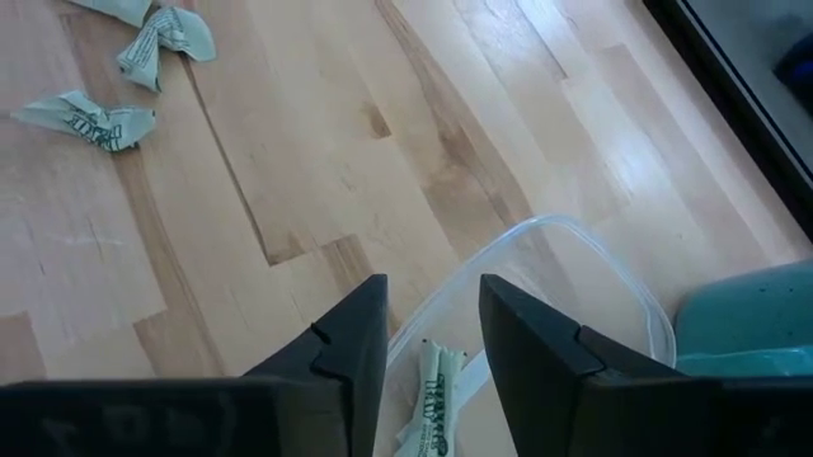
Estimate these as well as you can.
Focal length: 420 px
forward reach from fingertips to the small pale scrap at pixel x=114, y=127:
0.087 m.
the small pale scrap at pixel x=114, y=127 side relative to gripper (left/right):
Left.
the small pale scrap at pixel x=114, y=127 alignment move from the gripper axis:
0.137 m left, 0.033 m up.
